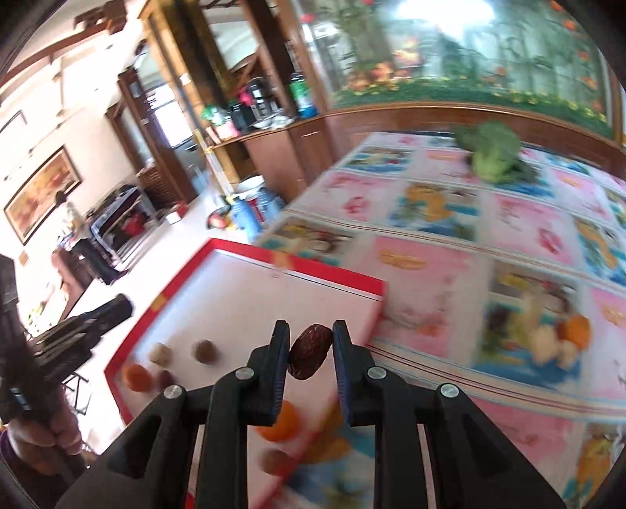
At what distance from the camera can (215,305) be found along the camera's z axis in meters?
0.27

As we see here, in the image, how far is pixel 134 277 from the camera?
7.022ft

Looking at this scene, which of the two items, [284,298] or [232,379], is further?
[284,298]

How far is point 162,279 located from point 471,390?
2274mm

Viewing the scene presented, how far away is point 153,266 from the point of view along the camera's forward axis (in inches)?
83.87

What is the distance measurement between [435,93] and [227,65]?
170.4cm

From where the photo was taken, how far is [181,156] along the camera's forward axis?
128.67 inches

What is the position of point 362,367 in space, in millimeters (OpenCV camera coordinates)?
(19, 38, 83)

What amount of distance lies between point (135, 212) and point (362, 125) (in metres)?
3.65

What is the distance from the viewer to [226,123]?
144.9 cm

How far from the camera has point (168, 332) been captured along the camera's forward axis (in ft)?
0.84

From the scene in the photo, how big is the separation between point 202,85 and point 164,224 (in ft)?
7.05

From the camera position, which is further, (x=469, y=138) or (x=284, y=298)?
(x=469, y=138)

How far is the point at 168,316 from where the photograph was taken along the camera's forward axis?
0.906ft

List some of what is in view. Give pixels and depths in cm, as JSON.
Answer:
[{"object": "dark red date", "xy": [309, 351], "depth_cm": 11.0}, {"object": "brown ball", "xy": [204, 351], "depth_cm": 20.2}]

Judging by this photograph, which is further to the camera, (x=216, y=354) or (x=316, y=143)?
(x=316, y=143)

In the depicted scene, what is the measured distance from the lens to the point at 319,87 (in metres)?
1.10

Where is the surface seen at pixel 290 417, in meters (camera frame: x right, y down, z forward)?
(-0.014, 0.105, 0.143)
